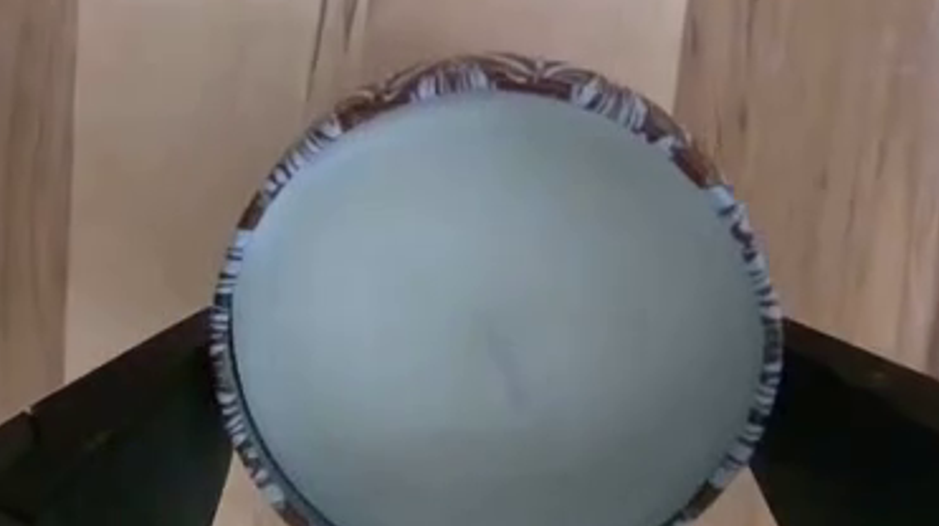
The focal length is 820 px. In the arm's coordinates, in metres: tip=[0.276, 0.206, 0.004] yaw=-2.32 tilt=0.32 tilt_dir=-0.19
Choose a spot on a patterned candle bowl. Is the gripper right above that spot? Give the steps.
Patterned candle bowl: at (497, 345)
Spot straight below the gripper: (500, 336)
Gap right in the picture ≈ 0.001 m
Gap up in the picture ≈ 0.004 m
Picture right, in the arm's axes = (cos(yaw), sin(yaw)) = (cos(-2.32), sin(-2.32)) = (-0.681, -0.732)
Picture up, in the arm's axes = (-sin(yaw), cos(yaw)) = (0.732, -0.681)
Move = gap right * picture right + gap up * picture up = 0.001 * (-0.681, -0.732) + 0.004 * (0.732, -0.681) = (0.002, -0.003) m
Target = tip + move = (0.276, 0.206) + (0.002, -0.003) = (0.278, 0.203) m
Length of the move = sqrt(0.002^2 + (-0.003)^2) = 0.004 m
Lined up (within 0.02 m)? 0.004 < 0.02, so yes
